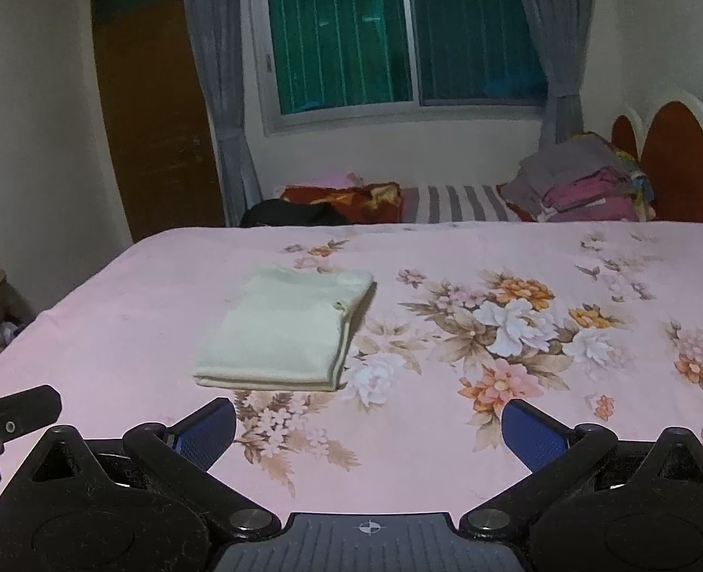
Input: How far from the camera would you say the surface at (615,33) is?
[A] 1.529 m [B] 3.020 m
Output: [A] 1.529 m
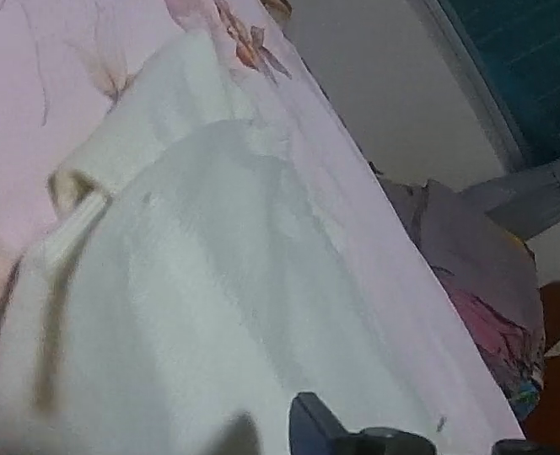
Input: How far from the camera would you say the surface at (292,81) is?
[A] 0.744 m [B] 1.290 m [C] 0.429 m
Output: [C] 0.429 m
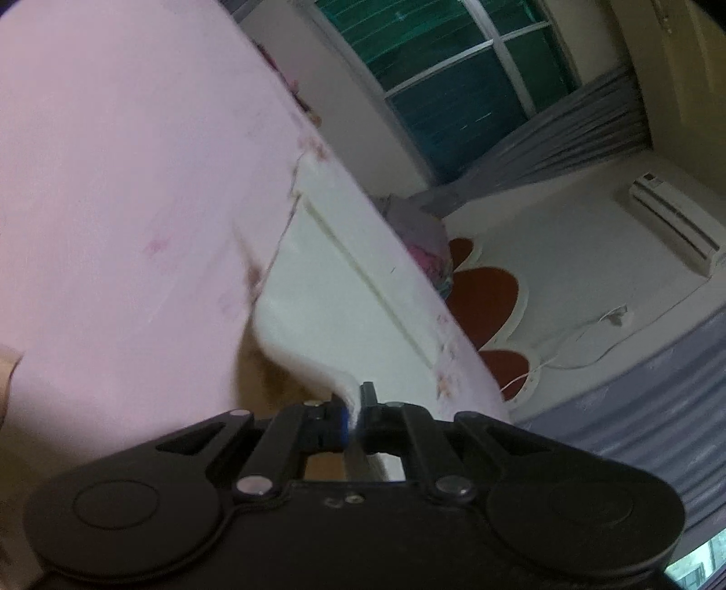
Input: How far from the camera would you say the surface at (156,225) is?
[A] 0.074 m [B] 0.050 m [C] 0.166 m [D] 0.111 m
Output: [C] 0.166 m
